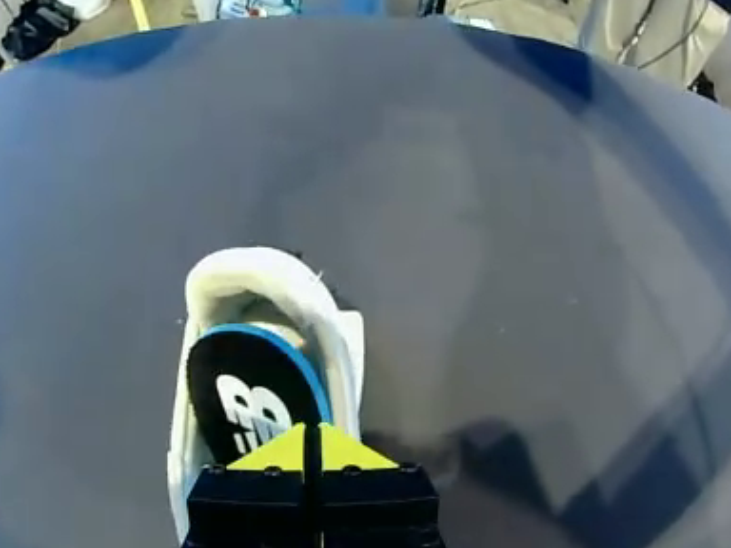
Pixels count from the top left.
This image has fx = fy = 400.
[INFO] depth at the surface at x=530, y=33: 145.7 centimeters
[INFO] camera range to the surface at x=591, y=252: 27.5 centimeters
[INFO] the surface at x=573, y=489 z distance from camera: 22.2 centimeters
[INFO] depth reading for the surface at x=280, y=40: 32.1 centimeters
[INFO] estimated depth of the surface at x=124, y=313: 23.8 centimeters
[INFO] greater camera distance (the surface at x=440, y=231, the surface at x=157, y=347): the surface at x=440, y=231
